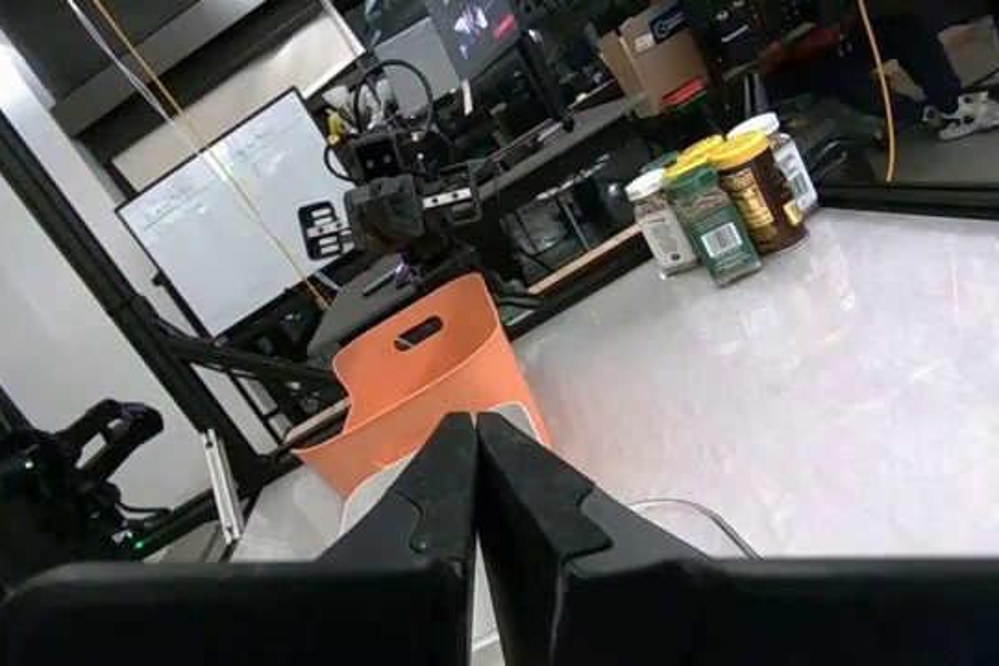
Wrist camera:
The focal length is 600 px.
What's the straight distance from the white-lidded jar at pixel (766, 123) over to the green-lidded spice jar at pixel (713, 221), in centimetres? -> I'd say 11.8 centimetres.
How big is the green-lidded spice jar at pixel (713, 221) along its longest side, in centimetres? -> 12.6 centimetres, roughly.
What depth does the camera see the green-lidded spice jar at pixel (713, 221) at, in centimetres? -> I'd estimate 55.3 centimetres.
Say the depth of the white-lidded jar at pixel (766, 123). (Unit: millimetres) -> Approximately 573 millimetres.
